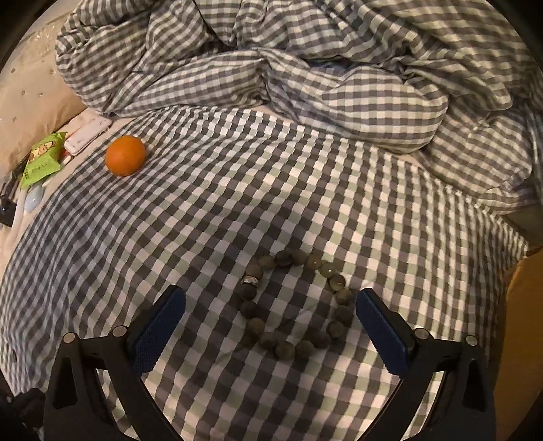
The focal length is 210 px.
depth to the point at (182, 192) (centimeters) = 18.7
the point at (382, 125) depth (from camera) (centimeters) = 20.2
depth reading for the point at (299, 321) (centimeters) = 12.7
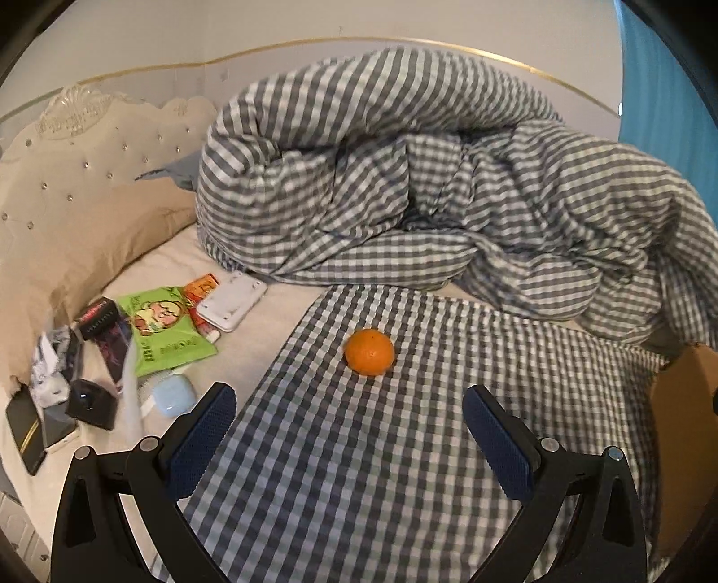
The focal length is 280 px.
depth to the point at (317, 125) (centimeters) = 25.6
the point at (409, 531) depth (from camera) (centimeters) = 17.7
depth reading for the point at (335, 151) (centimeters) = 32.6
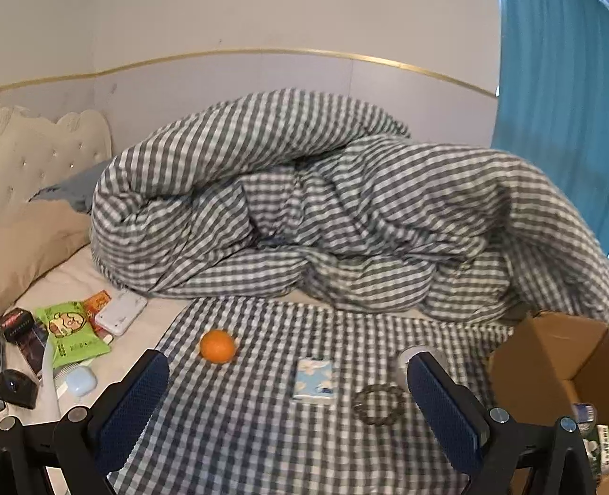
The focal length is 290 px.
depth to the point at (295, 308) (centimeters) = 51.7
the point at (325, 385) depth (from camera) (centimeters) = 36.7
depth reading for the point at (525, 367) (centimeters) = 28.9
